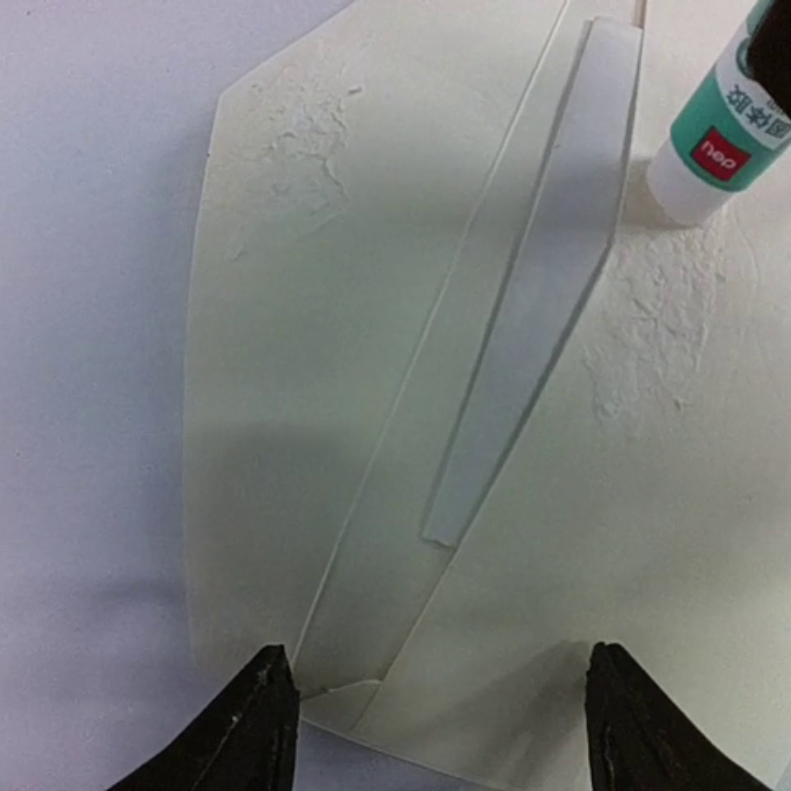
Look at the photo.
In image coordinates where y increases downward, which object has the bigger y value: the green glue stick seen at (730, 132) or the cream envelope seen at (683, 510)?
[A] the cream envelope [B] the green glue stick
=> [A] the cream envelope
Turning the picture 90 degrees clockwise into portrait, which half would hold the green glue stick seen at (730, 132), the top or bottom?
[A] top [B] bottom
=> [B] bottom
Seen through the back of a slide of this image, which side holds the cream envelope seen at (683, 510), left or right?
[A] left [B] right
=> [A] left
